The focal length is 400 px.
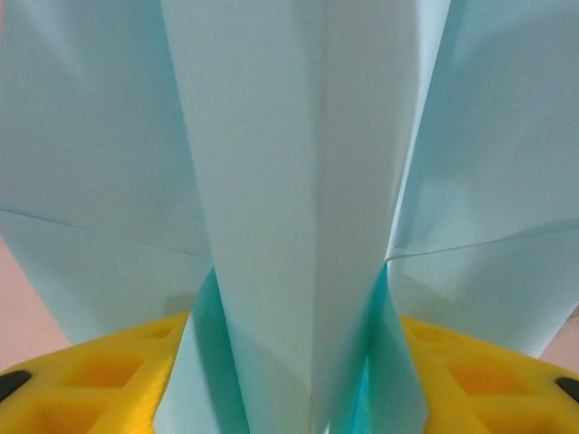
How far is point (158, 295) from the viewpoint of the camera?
93 millimetres

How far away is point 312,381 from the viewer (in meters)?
0.083

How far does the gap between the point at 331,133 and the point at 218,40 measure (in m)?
0.025

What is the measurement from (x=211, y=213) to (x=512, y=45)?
0.230ft

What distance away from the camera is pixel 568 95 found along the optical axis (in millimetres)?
82

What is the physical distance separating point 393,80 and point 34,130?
0.078 meters

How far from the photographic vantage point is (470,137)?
0.085m

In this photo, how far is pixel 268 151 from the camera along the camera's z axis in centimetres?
7.1

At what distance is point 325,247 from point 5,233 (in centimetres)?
7.4

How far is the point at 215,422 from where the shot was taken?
92mm

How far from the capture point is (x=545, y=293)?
89 mm

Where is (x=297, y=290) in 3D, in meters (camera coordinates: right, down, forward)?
(0.002, 0.014, 0.077)

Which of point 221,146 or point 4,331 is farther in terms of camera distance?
point 4,331

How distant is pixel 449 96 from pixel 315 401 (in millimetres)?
70

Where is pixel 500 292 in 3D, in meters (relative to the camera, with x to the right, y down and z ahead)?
(0.047, 0.017, 0.089)

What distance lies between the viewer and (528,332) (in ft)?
0.297

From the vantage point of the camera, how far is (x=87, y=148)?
8.8 cm

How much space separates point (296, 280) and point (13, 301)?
68mm

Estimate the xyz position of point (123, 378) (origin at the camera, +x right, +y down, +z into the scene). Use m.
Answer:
(-0.029, 0.029, 0.071)
